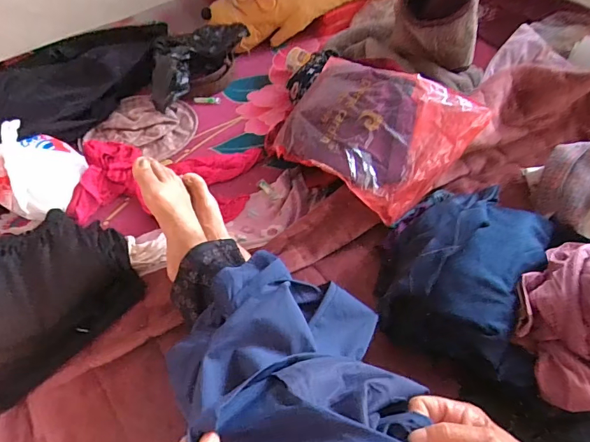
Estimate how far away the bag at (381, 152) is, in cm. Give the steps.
Opposite edges: (310, 86), (446, 171)
Physical size ≈ 31.3 cm
Apparent size = √((446 − 310)² + (171 − 86)²) = 160 px
Focal length ≈ 420 px
Distance = focal length × physical size / apparent size = 420 × 31.3 / 160 = 82.2 cm
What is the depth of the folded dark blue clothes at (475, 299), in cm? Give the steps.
Opposite edges: (494, 187), (494, 381)
Physical size ≈ 31.3 cm
Apparent size = 381 − 187 = 194 px
Distance = focal length × physical size / apparent size = 420 × 31.3 / 194 = 67.8 cm
